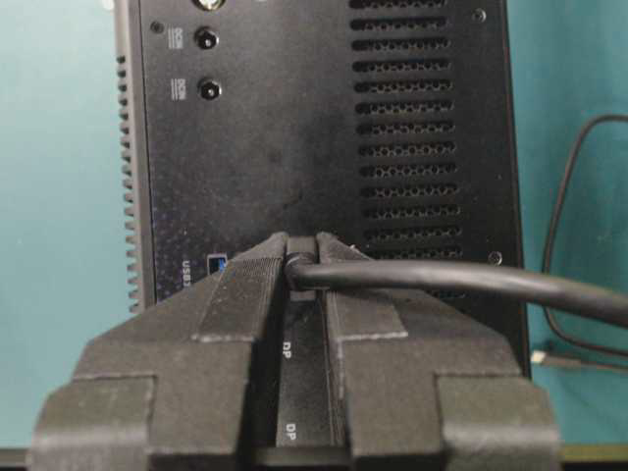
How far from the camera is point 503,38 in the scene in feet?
0.61

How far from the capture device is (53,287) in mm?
347

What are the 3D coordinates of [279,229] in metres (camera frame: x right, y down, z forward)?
(-0.009, -0.005, 0.183)

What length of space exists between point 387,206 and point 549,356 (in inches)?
9.25

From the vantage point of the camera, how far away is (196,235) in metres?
0.18

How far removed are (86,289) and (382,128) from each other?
0.22m

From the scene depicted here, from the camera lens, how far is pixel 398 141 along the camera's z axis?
0.18 metres

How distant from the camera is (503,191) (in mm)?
187

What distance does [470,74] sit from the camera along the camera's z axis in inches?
7.29

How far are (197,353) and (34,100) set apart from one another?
0.30 meters

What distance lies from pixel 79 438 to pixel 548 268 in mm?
336

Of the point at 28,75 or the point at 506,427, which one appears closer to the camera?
the point at 506,427

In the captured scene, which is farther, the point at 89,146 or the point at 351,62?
the point at 89,146

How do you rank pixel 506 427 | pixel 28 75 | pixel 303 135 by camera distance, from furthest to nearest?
pixel 28 75 → pixel 303 135 → pixel 506 427

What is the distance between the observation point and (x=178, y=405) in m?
0.08

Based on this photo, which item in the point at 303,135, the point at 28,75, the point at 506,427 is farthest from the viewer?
the point at 28,75

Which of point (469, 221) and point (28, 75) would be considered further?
point (28, 75)

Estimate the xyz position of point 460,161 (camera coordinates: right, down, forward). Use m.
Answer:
(0.043, -0.024, 0.186)

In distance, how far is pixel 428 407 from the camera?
7.8cm

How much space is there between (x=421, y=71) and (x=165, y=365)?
0.13 meters

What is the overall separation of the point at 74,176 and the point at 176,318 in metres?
0.27

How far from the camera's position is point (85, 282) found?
1.142 feet

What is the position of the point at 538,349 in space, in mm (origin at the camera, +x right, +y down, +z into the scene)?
(134, 62, 377)
